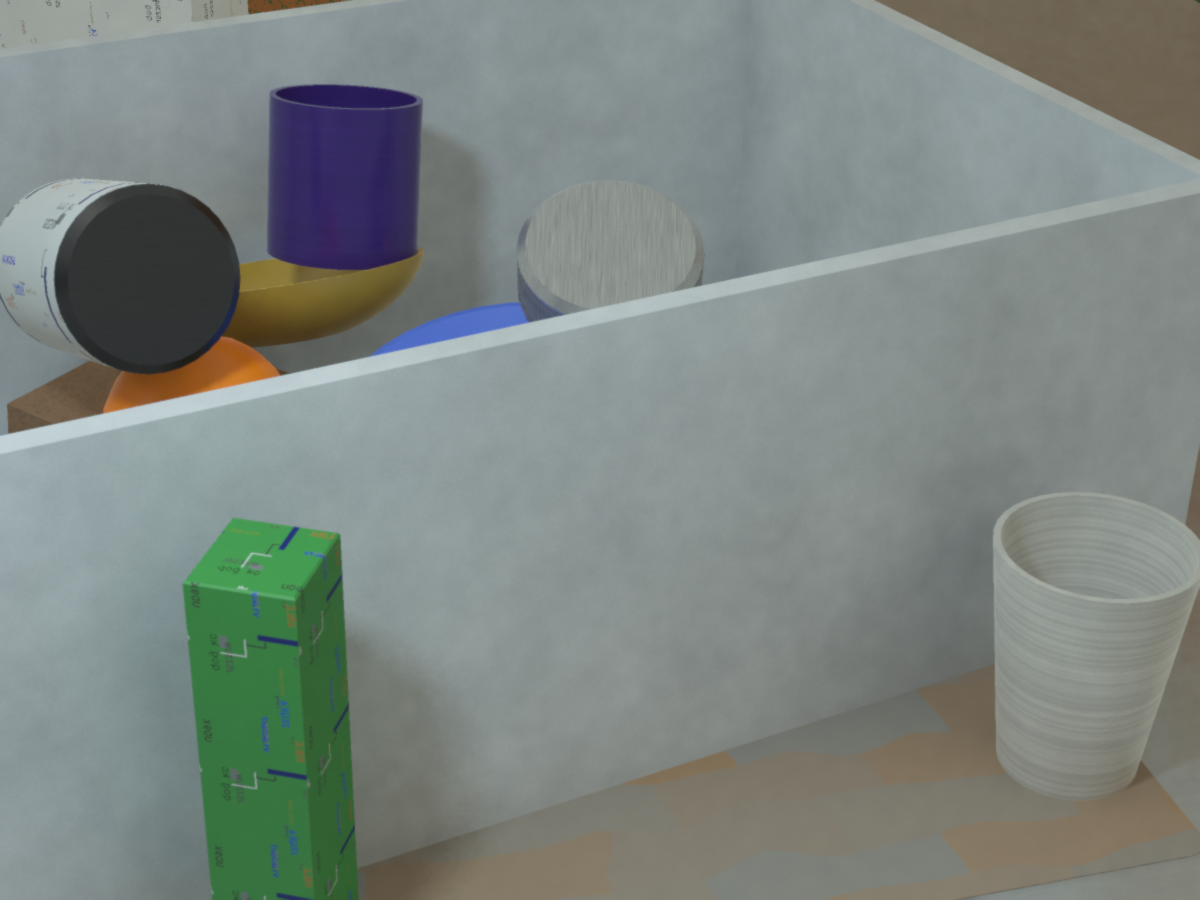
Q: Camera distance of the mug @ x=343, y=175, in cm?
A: 101.5
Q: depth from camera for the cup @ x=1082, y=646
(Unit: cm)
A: 85.0
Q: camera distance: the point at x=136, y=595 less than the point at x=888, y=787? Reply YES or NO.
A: YES
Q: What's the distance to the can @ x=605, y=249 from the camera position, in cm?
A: 96.0
